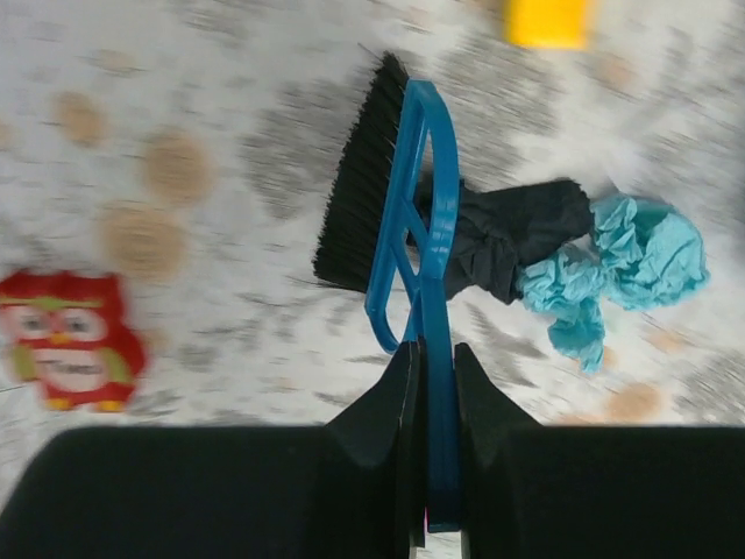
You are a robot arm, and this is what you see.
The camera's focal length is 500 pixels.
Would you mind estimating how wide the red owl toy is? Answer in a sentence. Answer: Measured across, the red owl toy comes to 5.4 centimeters.
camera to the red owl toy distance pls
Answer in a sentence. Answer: In camera coordinates, the red owl toy has a depth of 22.9 centimeters.
